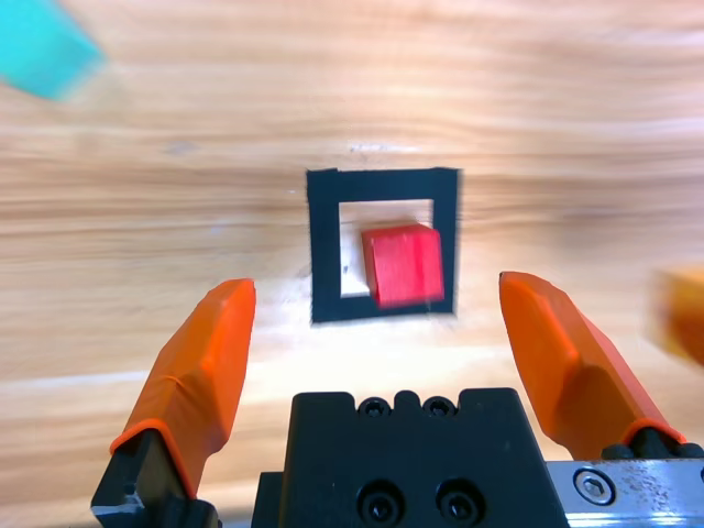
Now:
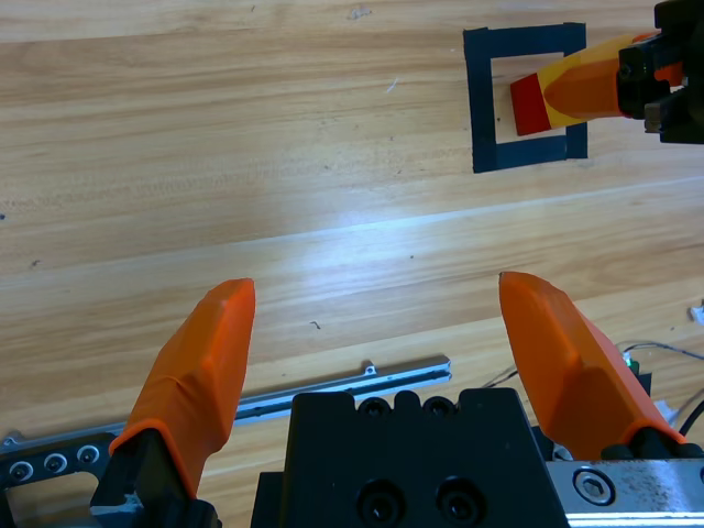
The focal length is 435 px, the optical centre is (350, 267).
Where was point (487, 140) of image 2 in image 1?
[331, 289]
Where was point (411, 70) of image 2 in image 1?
[241, 212]
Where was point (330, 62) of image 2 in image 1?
[144, 198]
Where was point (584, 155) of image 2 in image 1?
[449, 310]
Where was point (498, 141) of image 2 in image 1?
[344, 291]
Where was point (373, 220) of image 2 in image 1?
hidden
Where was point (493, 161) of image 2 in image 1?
[337, 311]
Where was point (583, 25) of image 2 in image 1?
[457, 171]
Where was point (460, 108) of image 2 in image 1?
[299, 254]
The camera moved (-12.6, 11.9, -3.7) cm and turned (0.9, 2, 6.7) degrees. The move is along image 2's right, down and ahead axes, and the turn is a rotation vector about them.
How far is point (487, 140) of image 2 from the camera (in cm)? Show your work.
Match in image 1: (331, 289)
Lens distortion: small
Without the rotation = (331, 289) rotated by (-0.9, -2, -6.7) degrees = (319, 299)
Shift in x = 319 − 487 = -168 px
Pixels from centre = 319 − 350 = -31 px
Depth = (focal length × move right − pixels from centre × move ahead) / shift = (435 × (-12.6) − (-31) × (-3.7)) / (-168) = (-5481 − 114.7) / (-168) = -5595.7 / (-168) = 33.3 cm
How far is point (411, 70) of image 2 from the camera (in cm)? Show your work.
Match in image 1: (241, 212)
Lens distortion: small
Without the rotation = (241, 212) rotated by (-0.9, -2, -6.7) degrees = (220, 232)
Shift in x = 220 − 411 = -191 px
Pixels from centre = 220 − 350 = -130 px
Depth = (focal length × move right − pixels from centre × move ahead) / shift = (435 × (-12.6) − (-130) × (-3.7)) / (-191) = (-5481 − 481) / (-191) = -5962 / (-191) = 31.2 cm
